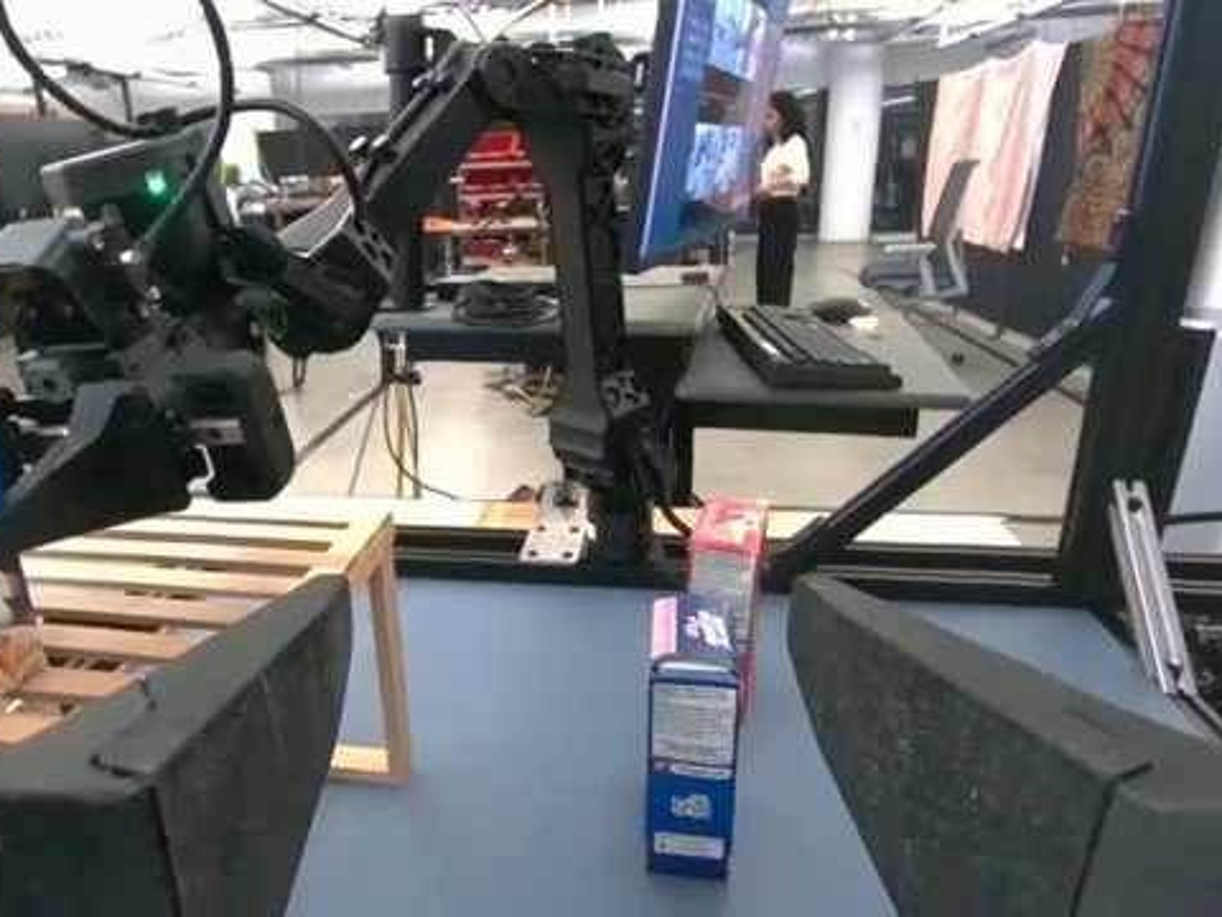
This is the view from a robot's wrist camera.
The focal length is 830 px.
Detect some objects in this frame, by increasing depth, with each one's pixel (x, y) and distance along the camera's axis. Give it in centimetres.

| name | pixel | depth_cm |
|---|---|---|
| blue cereal box | [693, 681] | 36.7 |
| red small box | [726, 543] | 49.0 |
| computer monitor | [709, 87] | 100.3 |
| black keyboard | [790, 350] | 107.9 |
| black computer mouse | [831, 309] | 139.2 |
| gray office chair | [930, 268] | 456.8 |

